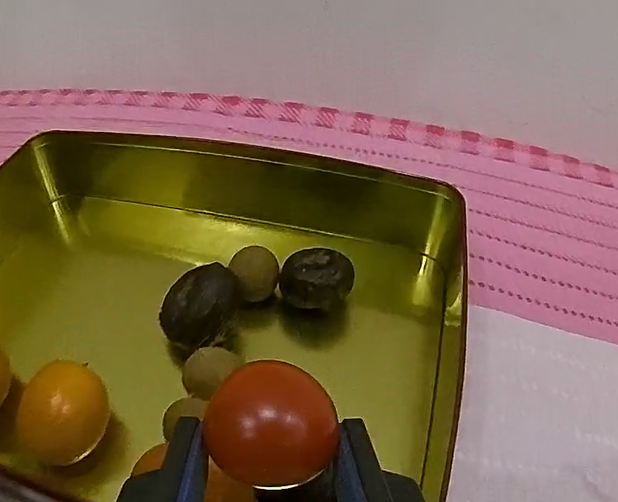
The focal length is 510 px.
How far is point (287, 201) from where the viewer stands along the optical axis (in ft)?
0.850

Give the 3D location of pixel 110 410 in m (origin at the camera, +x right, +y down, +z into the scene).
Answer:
(-0.081, 0.064, 0.189)

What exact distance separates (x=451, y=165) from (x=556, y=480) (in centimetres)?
20.7

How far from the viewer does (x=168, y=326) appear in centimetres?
20.2

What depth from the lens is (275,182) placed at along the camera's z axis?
9.94 inches

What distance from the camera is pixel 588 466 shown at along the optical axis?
0.177 meters

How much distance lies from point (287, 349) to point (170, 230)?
10.0cm

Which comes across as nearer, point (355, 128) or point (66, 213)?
point (66, 213)

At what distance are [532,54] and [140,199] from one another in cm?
26.7

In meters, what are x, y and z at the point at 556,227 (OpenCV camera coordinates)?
(0.150, -0.017, 0.282)

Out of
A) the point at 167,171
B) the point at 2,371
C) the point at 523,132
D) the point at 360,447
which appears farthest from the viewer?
the point at 523,132

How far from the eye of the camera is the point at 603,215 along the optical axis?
0.290 meters

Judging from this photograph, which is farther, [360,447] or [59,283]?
[59,283]

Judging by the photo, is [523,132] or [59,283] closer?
[59,283]

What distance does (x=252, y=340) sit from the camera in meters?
0.219

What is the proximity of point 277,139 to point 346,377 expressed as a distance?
0.185m

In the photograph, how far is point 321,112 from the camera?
1.171 ft

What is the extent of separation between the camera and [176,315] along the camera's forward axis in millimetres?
202

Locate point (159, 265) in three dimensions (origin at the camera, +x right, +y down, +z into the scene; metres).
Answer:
(-0.075, 0.007, 0.249)

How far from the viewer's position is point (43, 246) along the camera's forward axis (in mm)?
257

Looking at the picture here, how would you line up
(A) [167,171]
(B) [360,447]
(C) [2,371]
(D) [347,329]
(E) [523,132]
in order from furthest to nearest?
1. (E) [523,132]
2. (A) [167,171]
3. (D) [347,329]
4. (C) [2,371]
5. (B) [360,447]

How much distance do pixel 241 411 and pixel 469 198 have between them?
233 mm
